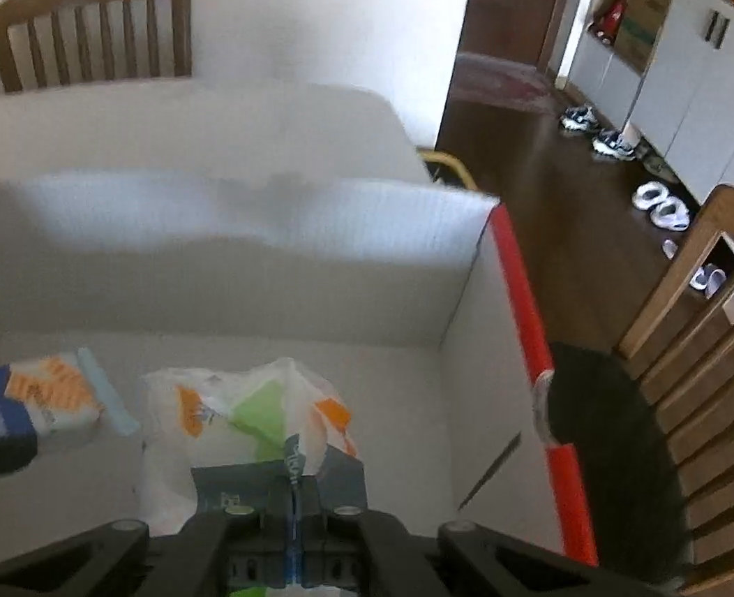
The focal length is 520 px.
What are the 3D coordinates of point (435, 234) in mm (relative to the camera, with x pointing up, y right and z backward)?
(31, 33, -247)

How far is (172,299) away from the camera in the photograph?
269 millimetres

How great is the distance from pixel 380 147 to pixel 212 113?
16.6 centimetres

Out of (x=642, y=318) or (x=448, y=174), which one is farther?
(x=448, y=174)

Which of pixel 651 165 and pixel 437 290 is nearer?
pixel 437 290

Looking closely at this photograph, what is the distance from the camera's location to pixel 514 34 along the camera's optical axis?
8.806ft

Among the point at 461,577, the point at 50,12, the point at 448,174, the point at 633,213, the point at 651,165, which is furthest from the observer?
the point at 651,165

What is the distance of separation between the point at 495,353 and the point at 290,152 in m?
0.29

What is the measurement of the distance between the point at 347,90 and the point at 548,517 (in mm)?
493

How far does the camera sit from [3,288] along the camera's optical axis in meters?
0.24

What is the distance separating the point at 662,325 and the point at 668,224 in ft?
2.16

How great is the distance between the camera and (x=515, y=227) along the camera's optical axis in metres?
1.73

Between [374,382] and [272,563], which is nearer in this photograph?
[272,563]

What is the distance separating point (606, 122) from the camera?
2368 mm

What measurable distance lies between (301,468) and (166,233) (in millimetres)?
148

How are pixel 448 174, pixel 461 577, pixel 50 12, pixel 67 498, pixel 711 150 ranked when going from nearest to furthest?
pixel 461 577
pixel 67 498
pixel 50 12
pixel 448 174
pixel 711 150

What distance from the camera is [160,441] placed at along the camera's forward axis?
15.1cm

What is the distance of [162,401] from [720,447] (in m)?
0.74

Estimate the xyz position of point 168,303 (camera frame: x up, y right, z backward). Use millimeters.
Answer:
(-1, -108, -270)

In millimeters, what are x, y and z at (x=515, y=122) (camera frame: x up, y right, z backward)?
(842, 720, -2312)

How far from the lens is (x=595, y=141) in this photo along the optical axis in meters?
2.26

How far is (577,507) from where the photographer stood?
141 millimetres

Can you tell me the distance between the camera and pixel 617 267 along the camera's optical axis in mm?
1699
